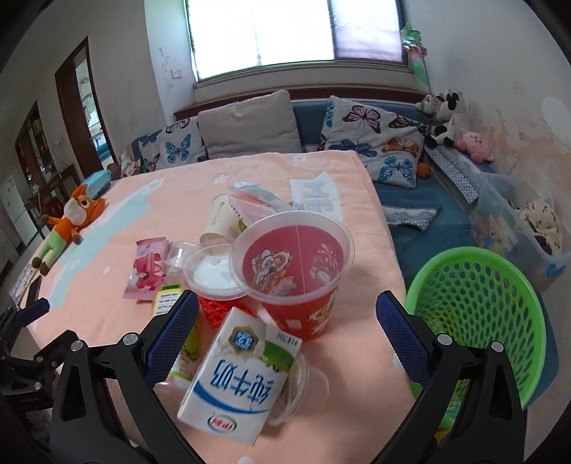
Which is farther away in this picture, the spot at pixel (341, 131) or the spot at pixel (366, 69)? the spot at pixel (366, 69)
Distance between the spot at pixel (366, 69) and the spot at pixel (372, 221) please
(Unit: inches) around 73 in
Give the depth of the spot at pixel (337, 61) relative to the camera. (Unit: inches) around 58 in
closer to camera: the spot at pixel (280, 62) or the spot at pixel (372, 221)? the spot at pixel (372, 221)
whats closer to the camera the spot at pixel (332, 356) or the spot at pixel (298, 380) the spot at pixel (298, 380)
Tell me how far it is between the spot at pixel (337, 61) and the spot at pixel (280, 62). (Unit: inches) around 21 in
